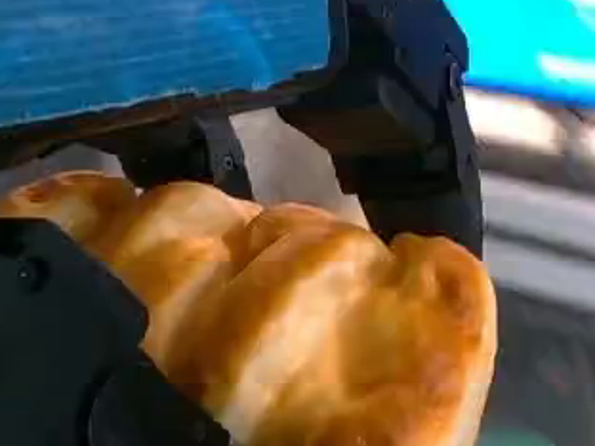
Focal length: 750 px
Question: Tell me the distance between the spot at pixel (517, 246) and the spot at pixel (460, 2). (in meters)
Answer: approx. 0.415 m

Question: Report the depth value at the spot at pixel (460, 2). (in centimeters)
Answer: approx. 115.4 cm

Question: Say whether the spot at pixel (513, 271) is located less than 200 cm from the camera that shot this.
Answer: yes

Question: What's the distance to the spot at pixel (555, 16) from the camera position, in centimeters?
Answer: approx. 111.8 cm

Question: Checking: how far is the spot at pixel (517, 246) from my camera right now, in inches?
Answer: approx. 38.8 in

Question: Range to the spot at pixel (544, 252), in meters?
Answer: approx. 0.983 m

